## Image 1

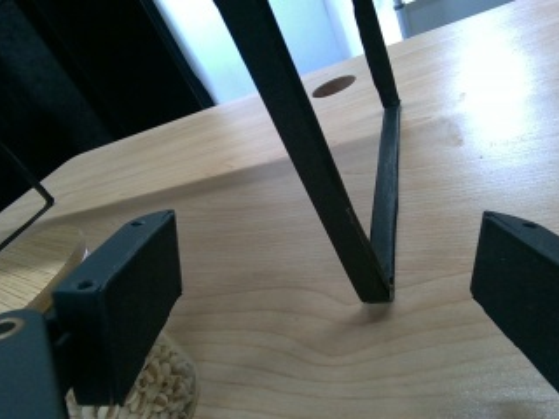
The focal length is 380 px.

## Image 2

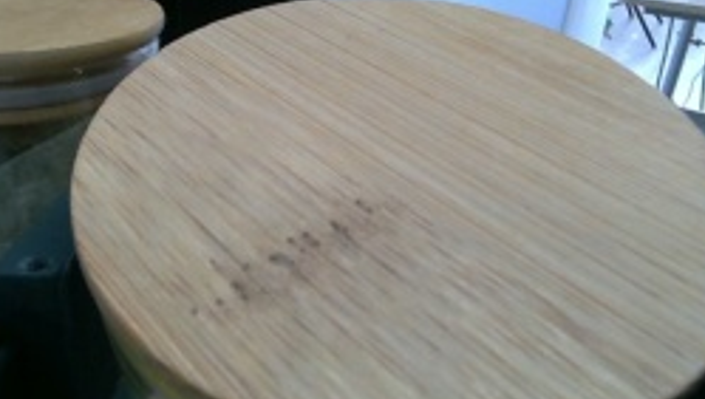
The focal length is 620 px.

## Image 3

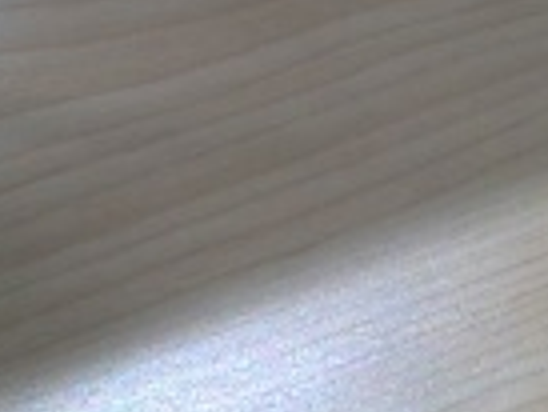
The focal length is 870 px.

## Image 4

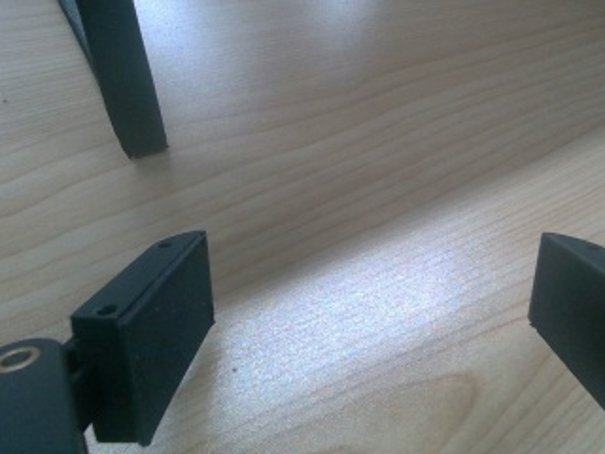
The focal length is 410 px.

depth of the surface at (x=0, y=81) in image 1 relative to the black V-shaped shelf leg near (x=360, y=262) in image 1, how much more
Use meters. 1.210 m.
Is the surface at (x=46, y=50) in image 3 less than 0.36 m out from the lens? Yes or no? Yes.
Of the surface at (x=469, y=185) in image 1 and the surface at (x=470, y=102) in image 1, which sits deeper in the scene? The surface at (x=470, y=102) in image 1.
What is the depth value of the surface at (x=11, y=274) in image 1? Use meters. 0.132 m.
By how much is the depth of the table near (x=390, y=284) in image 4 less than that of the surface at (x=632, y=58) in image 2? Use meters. 3.184 m.
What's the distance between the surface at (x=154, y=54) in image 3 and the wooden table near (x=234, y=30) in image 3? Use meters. 0.020 m.
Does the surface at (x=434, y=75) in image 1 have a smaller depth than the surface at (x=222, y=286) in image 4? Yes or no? No.
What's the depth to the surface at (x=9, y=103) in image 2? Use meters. 0.119 m.
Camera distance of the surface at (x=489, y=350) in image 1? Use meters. 0.123 m.
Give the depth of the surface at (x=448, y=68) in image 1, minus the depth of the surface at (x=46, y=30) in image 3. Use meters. 0.150 m.
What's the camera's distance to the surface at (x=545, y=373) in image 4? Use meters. 0.112 m.
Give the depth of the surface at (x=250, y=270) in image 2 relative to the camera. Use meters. 0.063 m.
